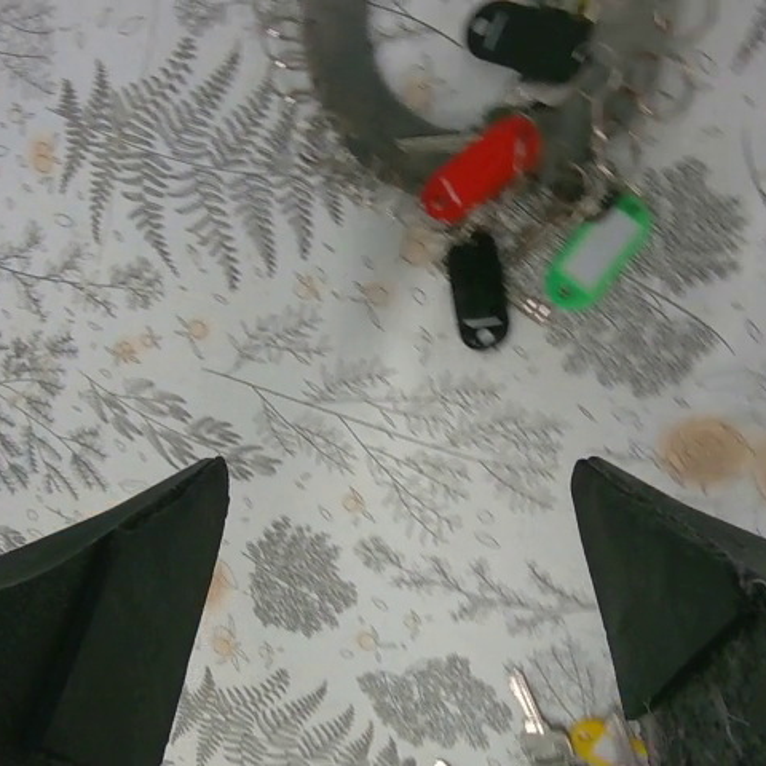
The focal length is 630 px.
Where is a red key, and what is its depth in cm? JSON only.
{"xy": [471, 179], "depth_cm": 23.0}
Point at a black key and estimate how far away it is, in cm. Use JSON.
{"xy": [474, 267], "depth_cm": 24.9}
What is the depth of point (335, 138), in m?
0.26
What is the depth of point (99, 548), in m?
0.09
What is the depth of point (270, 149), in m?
0.26
